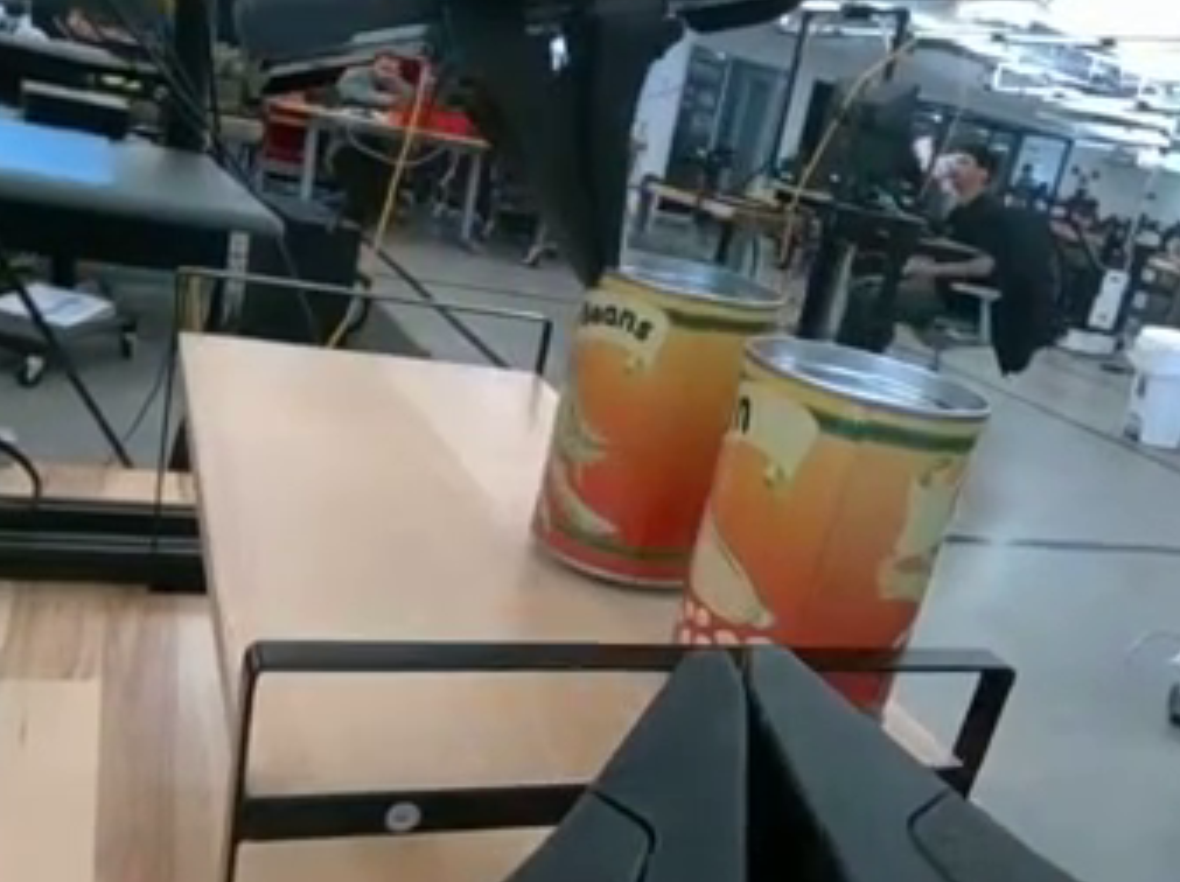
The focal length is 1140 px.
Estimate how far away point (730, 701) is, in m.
0.09
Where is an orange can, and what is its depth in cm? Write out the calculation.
Location: (674, 316)
Edges: (585, 571), (698, 262)
Apparent size = √((698 - 585)² + (571 - 262)²) = 329 px
Physical size ≈ 11.2 cm
Distance from the camera = focal length · physical size / apparent size = 1140 · 11.2 / 329 = 38.8 cm
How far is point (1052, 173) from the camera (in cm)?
526.4
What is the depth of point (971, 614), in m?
3.35
